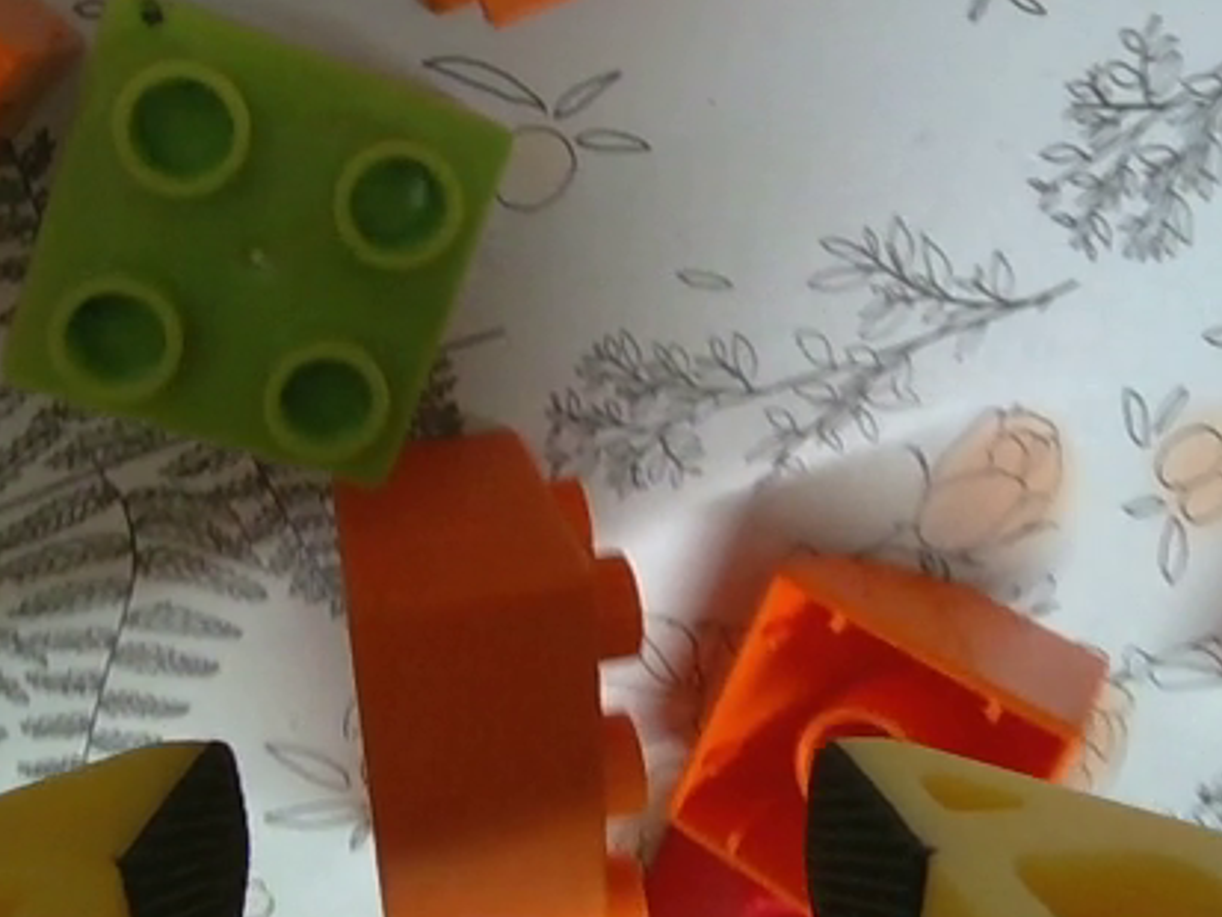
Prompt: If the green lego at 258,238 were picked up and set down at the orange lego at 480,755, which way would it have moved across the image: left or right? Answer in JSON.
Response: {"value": "right"}

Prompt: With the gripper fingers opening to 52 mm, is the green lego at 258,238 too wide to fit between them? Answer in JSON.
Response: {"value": false}

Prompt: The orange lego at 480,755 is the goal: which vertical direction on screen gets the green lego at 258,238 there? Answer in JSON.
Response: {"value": "down"}

